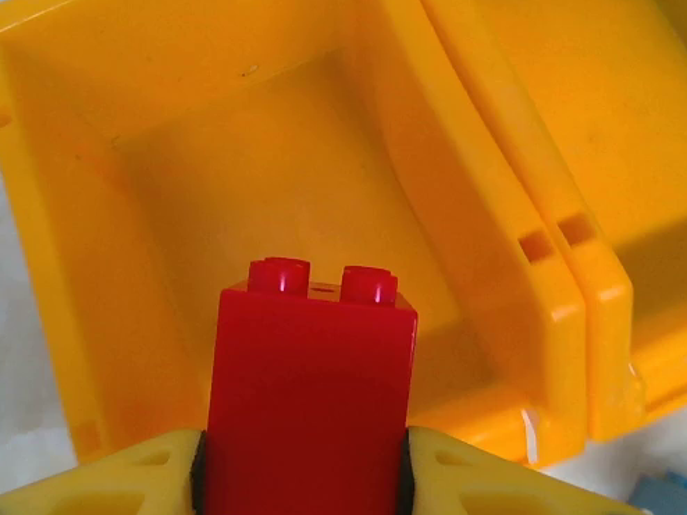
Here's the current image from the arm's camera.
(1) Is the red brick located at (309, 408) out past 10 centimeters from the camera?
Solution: No
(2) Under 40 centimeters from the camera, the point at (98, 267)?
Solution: Yes
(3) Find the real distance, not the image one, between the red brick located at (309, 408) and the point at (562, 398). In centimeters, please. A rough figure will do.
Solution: 9 centimeters
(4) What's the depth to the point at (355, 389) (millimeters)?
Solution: 83 millimeters
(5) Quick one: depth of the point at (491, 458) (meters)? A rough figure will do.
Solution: 0.08 meters
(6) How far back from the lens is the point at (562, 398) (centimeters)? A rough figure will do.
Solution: 15 centimeters
